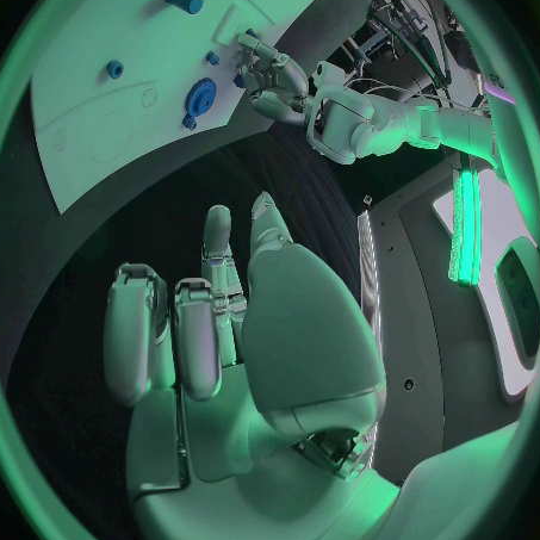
Between the spot at (155,161) and the spot at (386,302), the more distant from the lens is the spot at (386,302).
Looking through the camera, the spot at (361,230) is about 2.59 meters away.
The image puts the spot at (206,132) at a depth of 0.32 meters.
The estimated depth of the spot at (368,204) from the camera is 2.72 meters.
The spot at (392,297) has a depth from the camera of 1.50 meters.
The spot at (137,186) is at a depth of 0.23 meters.
The vector from the spot at (155,161) to the spot at (361,230) has a length of 3.04 meters.
